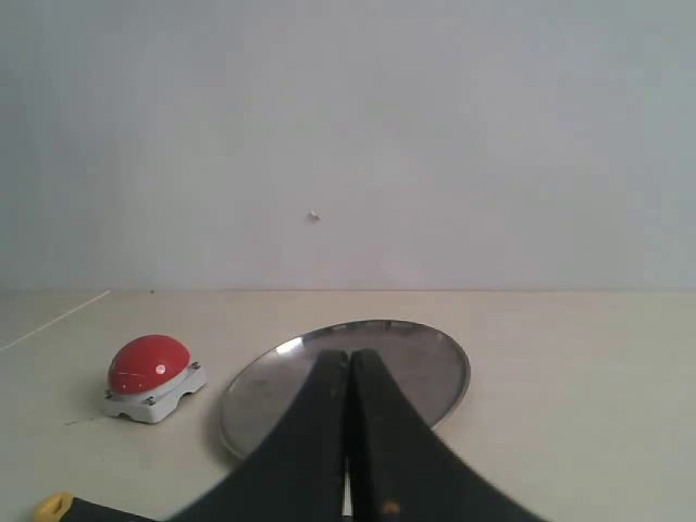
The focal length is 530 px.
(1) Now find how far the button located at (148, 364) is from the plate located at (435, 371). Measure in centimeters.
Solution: about 31.0 centimeters
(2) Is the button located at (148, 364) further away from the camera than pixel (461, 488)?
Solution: yes
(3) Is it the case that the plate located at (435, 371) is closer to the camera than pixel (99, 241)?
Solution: yes
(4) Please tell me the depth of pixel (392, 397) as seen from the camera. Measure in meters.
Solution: about 0.094 meters
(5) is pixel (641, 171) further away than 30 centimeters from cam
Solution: yes
